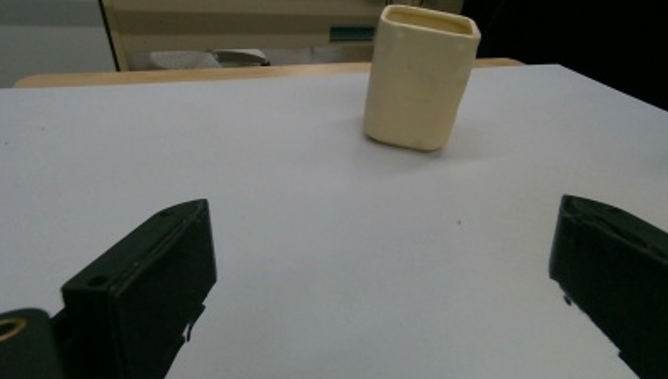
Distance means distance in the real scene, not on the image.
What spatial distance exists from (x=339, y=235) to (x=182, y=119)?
0.671 feet

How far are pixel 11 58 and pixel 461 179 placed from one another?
4.710 feet

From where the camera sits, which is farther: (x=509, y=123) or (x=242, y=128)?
(x=509, y=123)

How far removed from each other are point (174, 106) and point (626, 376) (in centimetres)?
40.8

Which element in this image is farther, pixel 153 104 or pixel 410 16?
pixel 153 104

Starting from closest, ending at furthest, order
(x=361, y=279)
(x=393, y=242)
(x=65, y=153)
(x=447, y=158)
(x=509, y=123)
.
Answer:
(x=361, y=279) → (x=393, y=242) → (x=65, y=153) → (x=447, y=158) → (x=509, y=123)

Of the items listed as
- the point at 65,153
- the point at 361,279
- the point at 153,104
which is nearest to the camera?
the point at 361,279

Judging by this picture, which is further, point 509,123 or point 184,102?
point 509,123

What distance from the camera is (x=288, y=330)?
191 mm

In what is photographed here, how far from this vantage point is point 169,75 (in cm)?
48.1

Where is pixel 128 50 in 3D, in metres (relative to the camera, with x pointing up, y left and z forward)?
(0.483, 0.712, 1.292)

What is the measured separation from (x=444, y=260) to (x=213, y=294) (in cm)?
14.4

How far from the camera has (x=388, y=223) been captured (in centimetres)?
26.5

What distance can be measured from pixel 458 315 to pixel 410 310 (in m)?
0.028

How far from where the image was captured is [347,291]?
214 mm

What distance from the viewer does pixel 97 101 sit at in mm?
368

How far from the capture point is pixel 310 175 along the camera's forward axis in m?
0.302

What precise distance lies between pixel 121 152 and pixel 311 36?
1358 millimetres

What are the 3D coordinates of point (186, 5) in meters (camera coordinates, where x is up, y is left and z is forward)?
(0.633, 0.509, 1.281)

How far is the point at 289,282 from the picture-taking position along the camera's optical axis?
0.704 ft

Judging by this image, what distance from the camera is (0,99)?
0.353m

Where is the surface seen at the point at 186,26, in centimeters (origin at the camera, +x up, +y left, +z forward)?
(58.0, 52.4, 131.9)

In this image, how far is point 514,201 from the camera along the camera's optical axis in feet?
0.990
